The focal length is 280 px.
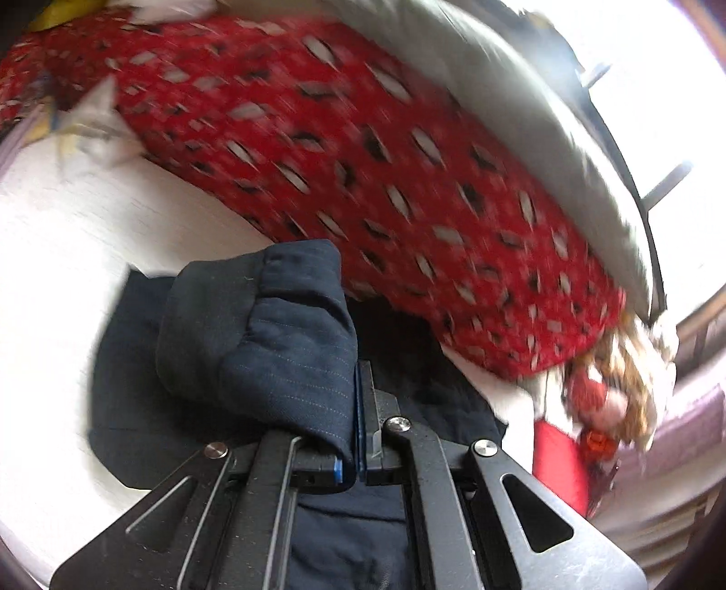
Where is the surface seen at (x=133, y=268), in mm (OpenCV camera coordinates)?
(-253, -34, 249)

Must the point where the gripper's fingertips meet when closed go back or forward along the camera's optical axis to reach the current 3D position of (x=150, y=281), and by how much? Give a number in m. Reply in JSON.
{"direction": "forward", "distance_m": 0.107}

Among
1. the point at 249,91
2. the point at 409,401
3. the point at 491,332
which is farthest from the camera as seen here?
the point at 491,332

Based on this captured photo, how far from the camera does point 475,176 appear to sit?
0.892 feet

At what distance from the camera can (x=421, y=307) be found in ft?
1.474

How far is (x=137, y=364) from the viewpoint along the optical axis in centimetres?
19.1

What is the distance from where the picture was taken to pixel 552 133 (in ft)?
0.610

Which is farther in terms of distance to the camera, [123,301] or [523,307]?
[523,307]

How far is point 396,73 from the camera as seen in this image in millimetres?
213

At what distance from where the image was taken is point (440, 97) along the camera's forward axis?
219mm

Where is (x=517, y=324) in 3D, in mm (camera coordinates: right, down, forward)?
(284, 45, 417)

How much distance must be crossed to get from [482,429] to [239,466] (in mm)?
397

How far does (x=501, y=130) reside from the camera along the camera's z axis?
0.699ft

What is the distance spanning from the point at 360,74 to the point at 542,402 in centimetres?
78.1

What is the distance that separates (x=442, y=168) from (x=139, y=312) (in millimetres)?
350

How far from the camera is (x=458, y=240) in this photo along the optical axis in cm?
33.9

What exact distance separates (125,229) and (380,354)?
372 millimetres

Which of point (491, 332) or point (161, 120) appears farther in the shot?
point (491, 332)

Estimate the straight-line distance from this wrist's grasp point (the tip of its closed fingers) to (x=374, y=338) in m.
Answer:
0.230

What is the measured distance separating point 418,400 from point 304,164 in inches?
13.24

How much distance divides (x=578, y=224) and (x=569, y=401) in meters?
0.613

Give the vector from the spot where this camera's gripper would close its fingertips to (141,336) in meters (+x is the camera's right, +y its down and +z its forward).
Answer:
(-0.193, 0.000, 0.071)

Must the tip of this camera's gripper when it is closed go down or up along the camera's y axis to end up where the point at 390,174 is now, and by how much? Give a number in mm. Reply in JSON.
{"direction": "up", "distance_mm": 178}

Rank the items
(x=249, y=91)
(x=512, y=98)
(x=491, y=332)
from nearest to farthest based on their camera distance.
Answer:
(x=512, y=98), (x=249, y=91), (x=491, y=332)

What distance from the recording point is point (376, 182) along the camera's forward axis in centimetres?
31.3

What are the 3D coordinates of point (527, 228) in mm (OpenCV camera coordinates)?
(222, -88, 295)

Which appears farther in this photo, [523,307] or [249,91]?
[523,307]
